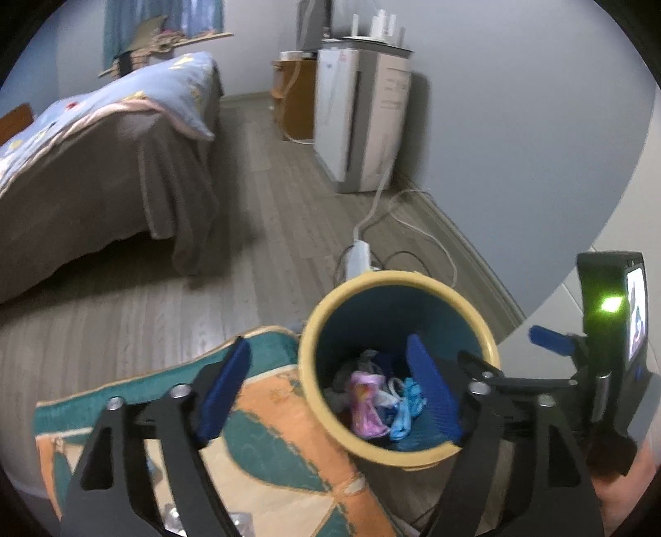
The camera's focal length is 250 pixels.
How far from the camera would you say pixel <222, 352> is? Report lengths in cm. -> Around 27.8cm
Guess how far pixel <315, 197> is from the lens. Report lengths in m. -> Around 0.912m
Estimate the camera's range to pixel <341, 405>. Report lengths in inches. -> Around 15.4in
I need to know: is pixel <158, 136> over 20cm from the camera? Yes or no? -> Yes
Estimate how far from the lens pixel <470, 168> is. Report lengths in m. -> Around 0.619m
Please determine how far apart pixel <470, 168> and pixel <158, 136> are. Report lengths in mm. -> Around 816mm
